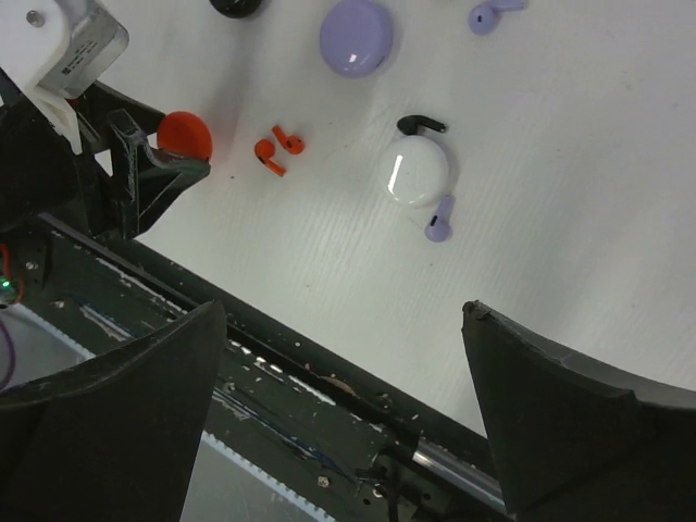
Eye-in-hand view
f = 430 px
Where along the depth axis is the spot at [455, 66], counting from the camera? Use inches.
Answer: 10.8 in
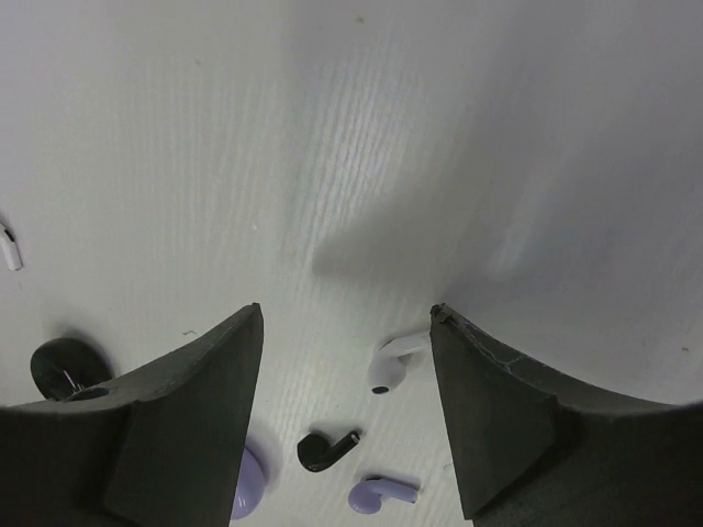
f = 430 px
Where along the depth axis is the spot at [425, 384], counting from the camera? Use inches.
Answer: 6.6 in
